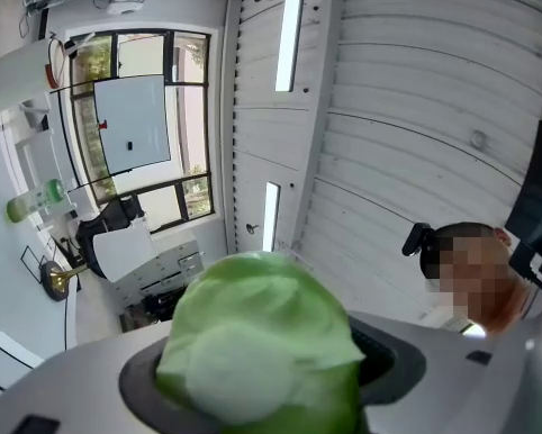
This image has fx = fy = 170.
I want to know how far the point at [251, 93] is from the camera. Measure in m. Digits only.
2.38
Estimate the distance that separates the point at [346, 169] and the point at [122, 163]. Measure in m. Digits only.
2.80
depth from camera for the point at [370, 132]
Measure in m. Digits only.
1.39
what is distance of the point at [218, 198] to the camera
Measure in m. Digits only.
3.65
